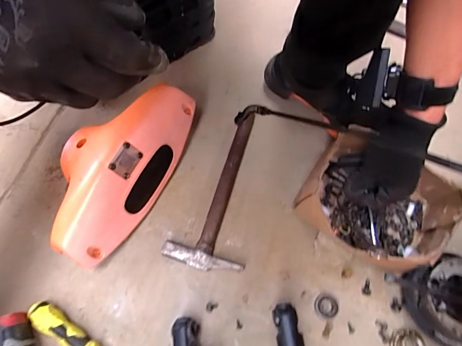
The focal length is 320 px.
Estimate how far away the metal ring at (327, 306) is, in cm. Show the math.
Edges: (326, 293), (326, 319)
Real size ≈ 3.7 cm
Size in the image = 319 − 293 = 26 px
Distance = focal length × real size / size in the image = 320 × 3.7 / 26 = 45.5 cm
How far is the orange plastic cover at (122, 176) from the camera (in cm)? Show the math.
Edges: (169, 85), (62, 254)
Real size ≈ 30.8 cm
Size in the image = √((169 − 62)² + (254 − 85)²) = 200 px
Distance = focal length × real size / size in the image = 320 × 30.8 / 200 = 49.3 cm
